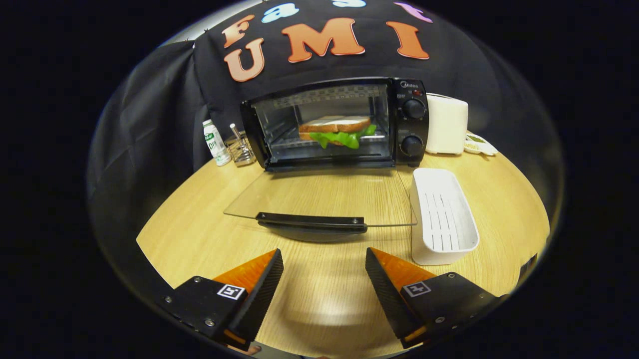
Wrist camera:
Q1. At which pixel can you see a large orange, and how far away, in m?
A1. This image doesn't seem to have a large orange in it.

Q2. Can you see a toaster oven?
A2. yes

